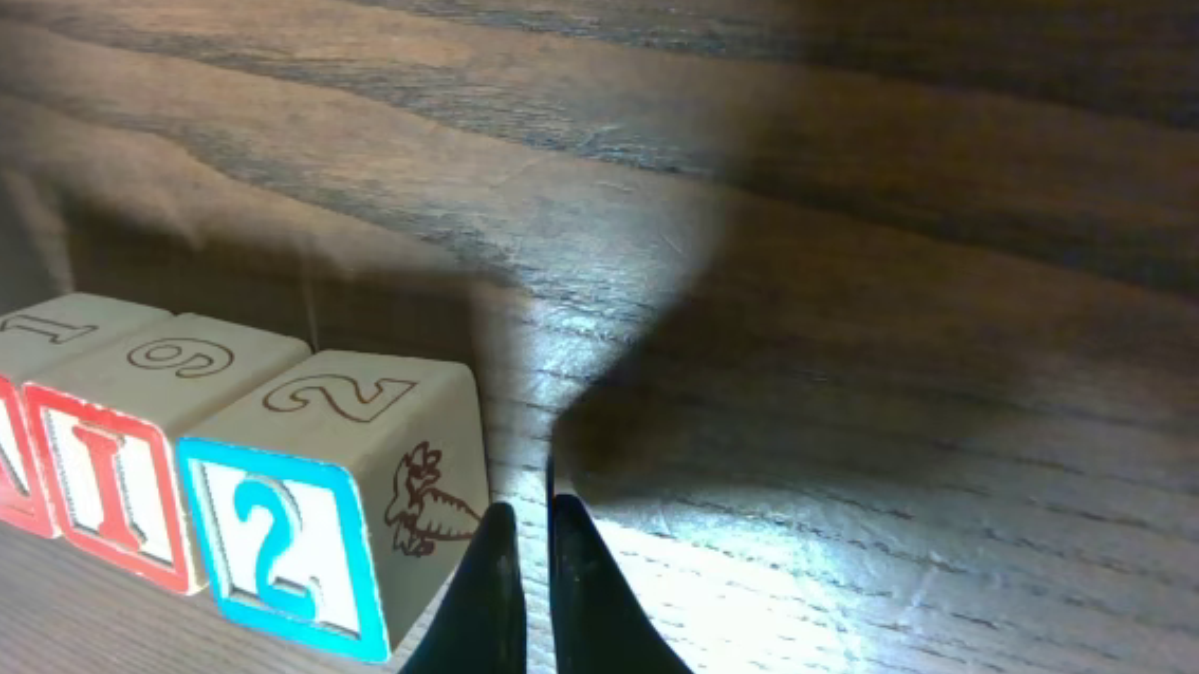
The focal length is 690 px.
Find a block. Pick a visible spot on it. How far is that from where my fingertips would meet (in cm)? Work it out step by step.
Where the fingertips would meet: at (513, 559), depth ≈ 9.5 cm
Block: at (115, 404), depth ≈ 9.4 cm
Forward = object depth − fingertip depth = 9.4 − 9.5 = -0.1 cm
Right of the fingertips ≈ -5.5 cm
Down from the fingertips ≈ -2.1 cm
Straight-line distance = √(forward² + right² + down²) = √((-0.1)² + (-5.5)² + (-2.1)²) = 5.9 cm
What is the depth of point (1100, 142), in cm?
6.5
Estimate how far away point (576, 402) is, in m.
0.097
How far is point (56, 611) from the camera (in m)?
0.186
